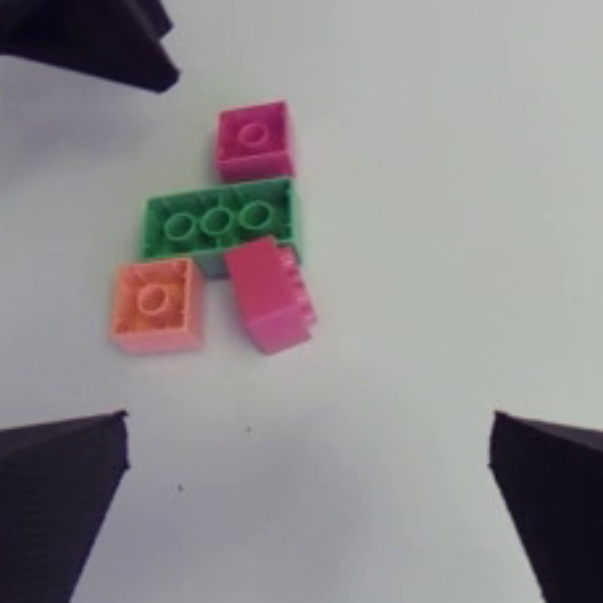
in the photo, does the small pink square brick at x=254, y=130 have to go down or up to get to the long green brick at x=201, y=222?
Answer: down
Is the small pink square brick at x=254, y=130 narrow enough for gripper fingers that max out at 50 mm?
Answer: yes
